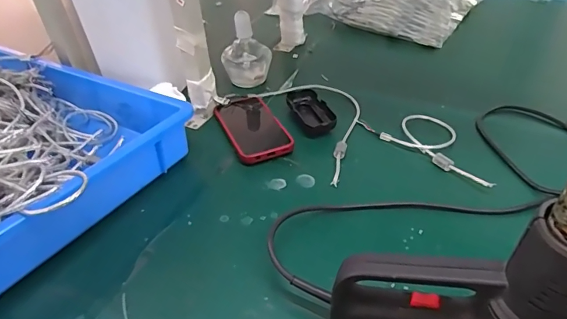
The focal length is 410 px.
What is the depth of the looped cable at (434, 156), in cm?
60.6
